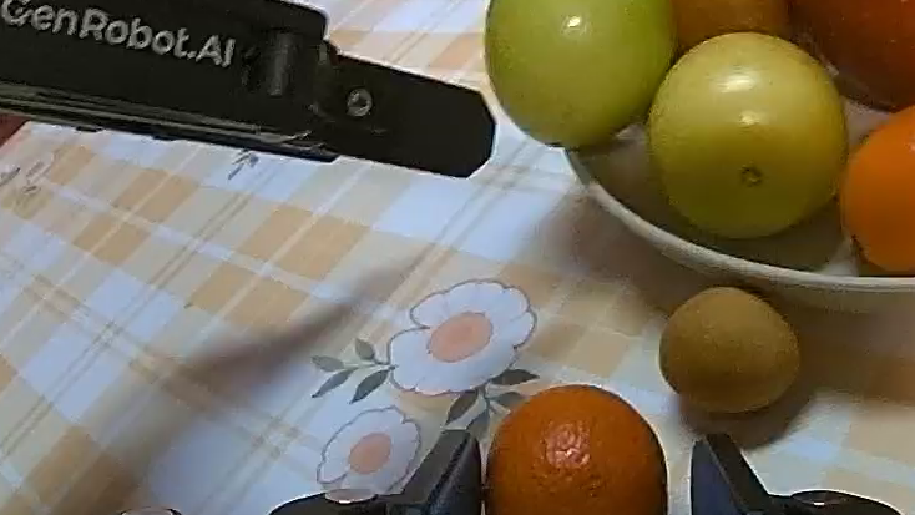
**Width across the small brown fruit, please. In inches, please. Roughly is fine. Tell me briefly.**
Probably around 1 in.

**Please identify which of the loose mandarin and the small brown fruit is nearest the camera. Tell me briefly.**
That would be the loose mandarin.

